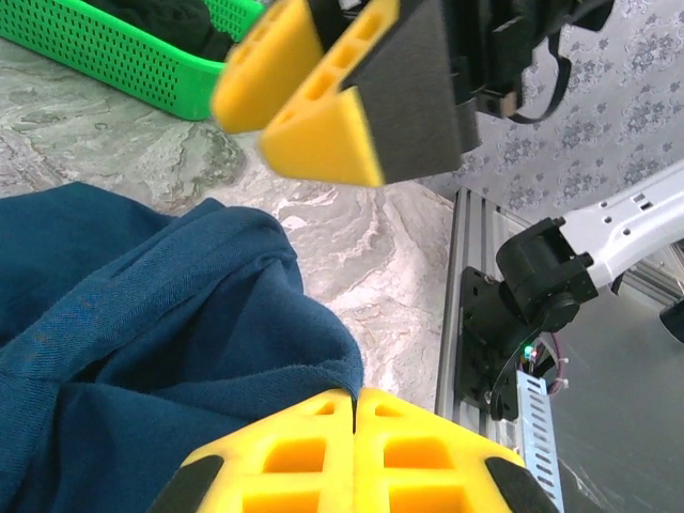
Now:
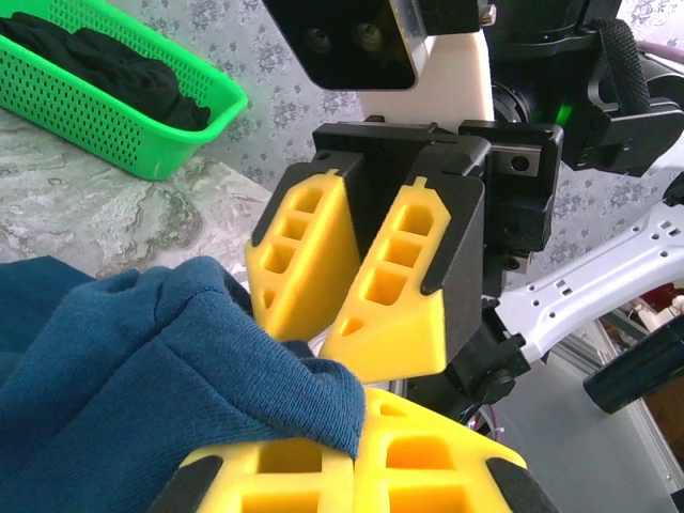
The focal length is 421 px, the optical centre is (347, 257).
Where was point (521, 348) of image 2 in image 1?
[587, 269]
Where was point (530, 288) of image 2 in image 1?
[602, 204]
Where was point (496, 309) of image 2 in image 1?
[561, 229]
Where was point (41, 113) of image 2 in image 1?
[81, 59]
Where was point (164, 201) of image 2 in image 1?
[206, 140]
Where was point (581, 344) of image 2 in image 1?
[659, 275]
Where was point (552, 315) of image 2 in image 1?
[626, 232]
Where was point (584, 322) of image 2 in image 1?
[664, 242]
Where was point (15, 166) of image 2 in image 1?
[63, 113]
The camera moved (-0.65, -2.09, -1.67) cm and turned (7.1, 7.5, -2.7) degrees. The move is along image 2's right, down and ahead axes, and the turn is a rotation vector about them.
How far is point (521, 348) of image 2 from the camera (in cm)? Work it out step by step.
Match in image 1: (587, 269)
Lens distortion: small
Corrected for the turn = (587, 269) rotated by (-7.1, -7.5, 2.7) degrees = (519, 329)
Shift in y = 329 - 348 = -19 px
Pixels from centre = 329 - 257 = 72 px
Depth = (focal length · move down - pixels from centre · move ahead) / shift = (421 · (-2.09) - 72 · (-1.67)) / (-19) = (-879.89 - (-120.24)) / (-19) = -759.65 / (-19) = 40.0 cm
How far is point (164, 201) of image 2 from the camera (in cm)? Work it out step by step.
Match in image 1: (206, 140)
Lens distortion: small
Corrected for the turn = (206, 140) rotated by (-7.1, -7.5, 2.7) degrees = (151, 182)
Shift in y = 182 - 201 = -19 px
Pixels from centre = 182 - 257 = -75 px
Depth = (focal length · move down - pixels from centre · move ahead) / shift = (421 · (-2.09) - (-75) · (-1.67)) / (-19) = (-879.89 - 125.25) / (-19) = -1005.14 / (-19) = 52.9 cm
